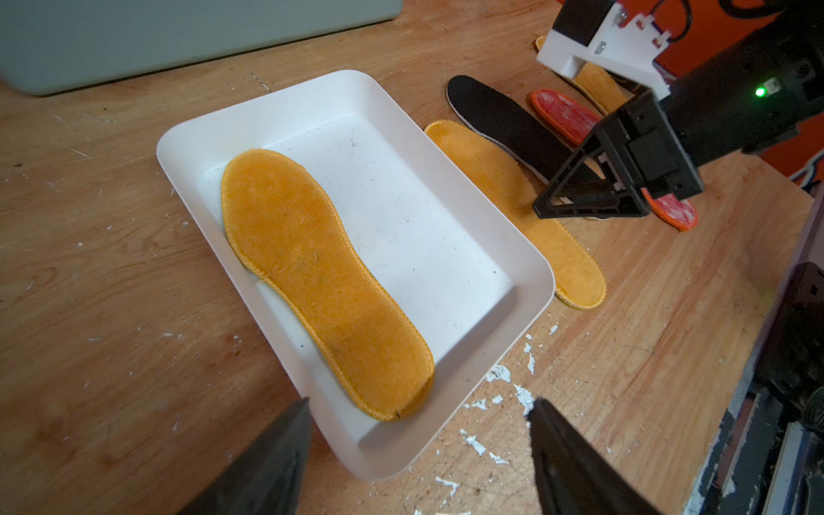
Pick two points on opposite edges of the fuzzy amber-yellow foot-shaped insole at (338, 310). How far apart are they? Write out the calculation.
Physical size ~ 23.7 cm
Opposite edges: (236, 157), (408, 414)
Apparent size = sqrt((408 - 236)**2 + (414 - 157)**2) = 309 px
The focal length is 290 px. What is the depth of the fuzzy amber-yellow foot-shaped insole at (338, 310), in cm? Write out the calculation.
Distance = focal length * physical size / apparent size = 290 * 23.7 / 309 = 22.2 cm
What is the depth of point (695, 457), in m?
0.221
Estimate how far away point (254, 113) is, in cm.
24.6
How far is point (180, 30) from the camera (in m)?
0.260
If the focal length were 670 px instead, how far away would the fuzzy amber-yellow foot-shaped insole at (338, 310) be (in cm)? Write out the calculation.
Distance = focal length * physical size / apparent size = 670 * 23.7 / 309 = 51.4 cm
